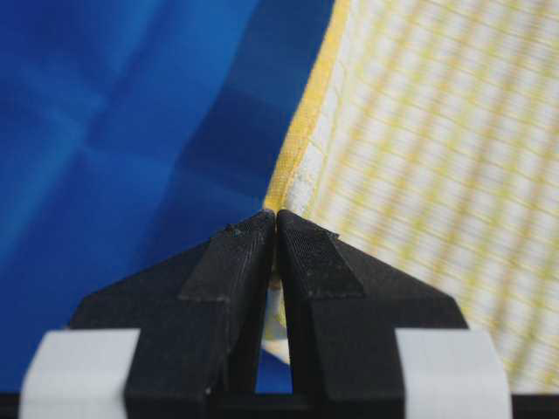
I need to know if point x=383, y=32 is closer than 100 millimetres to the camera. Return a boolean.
false
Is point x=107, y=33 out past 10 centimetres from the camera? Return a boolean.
true
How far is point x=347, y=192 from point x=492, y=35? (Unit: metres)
0.101 metres
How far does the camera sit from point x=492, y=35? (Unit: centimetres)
24.5 centimetres
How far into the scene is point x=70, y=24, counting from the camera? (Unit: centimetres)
25.2 centimetres
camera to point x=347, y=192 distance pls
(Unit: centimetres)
21.9 centimetres
